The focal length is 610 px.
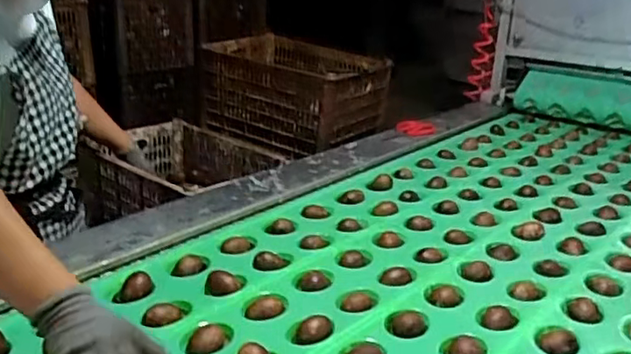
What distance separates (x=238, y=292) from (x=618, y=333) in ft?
1.638

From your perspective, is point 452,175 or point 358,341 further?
point 452,175

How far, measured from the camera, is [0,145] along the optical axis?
0.800 m

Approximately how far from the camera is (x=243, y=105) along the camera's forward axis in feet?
5.217

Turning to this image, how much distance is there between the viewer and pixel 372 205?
3.805 ft

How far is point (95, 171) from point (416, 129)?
0.801m

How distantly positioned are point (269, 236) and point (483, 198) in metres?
0.478

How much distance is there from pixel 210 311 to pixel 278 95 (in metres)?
0.815

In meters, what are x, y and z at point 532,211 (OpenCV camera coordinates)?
(0.414, 0.066, 1.159)

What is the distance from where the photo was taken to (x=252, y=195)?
111.8 centimetres

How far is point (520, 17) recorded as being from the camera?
1.884 m

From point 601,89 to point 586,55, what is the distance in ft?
0.415

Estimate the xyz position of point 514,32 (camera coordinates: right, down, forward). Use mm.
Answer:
(623, -453, 1904)

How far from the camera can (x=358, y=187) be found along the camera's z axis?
122.8 cm

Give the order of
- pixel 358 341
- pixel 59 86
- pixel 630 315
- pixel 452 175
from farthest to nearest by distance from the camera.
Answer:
1. pixel 452 175
2. pixel 59 86
3. pixel 630 315
4. pixel 358 341

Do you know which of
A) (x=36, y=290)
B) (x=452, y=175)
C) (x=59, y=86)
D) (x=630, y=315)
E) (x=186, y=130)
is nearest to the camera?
(x=36, y=290)

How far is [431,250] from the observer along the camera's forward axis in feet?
3.231

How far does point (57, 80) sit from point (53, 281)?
39.5 centimetres

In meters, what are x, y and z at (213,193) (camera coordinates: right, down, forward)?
(-0.188, 0.030, 1.119)

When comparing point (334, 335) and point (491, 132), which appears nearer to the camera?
point (334, 335)

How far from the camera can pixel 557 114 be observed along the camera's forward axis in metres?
1.817

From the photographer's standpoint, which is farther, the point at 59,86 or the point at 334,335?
the point at 59,86

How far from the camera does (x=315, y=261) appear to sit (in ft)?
3.058
